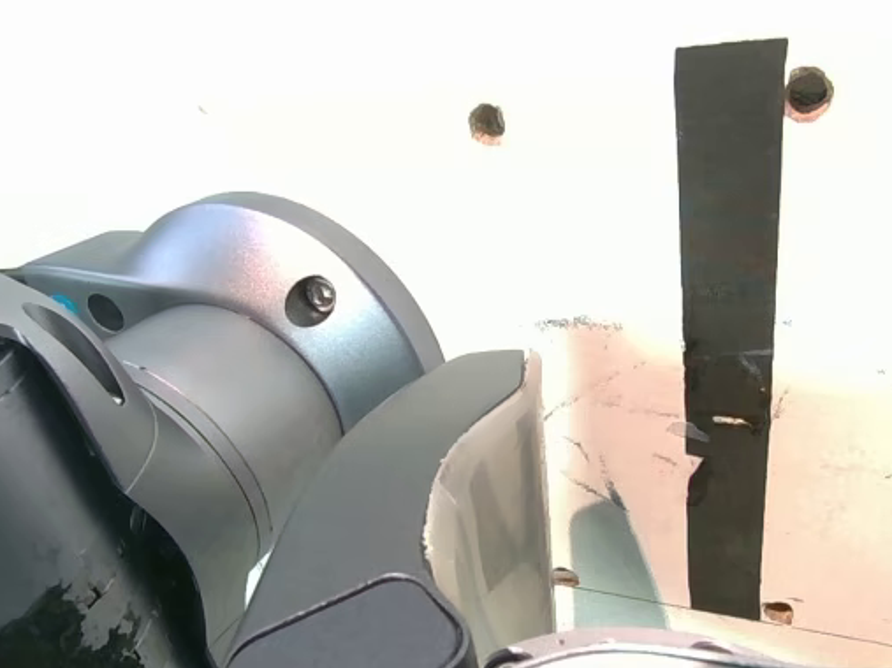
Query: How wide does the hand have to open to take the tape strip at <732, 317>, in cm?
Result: around 2.0 centimetres
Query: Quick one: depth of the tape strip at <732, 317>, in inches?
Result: around 6.0 inches
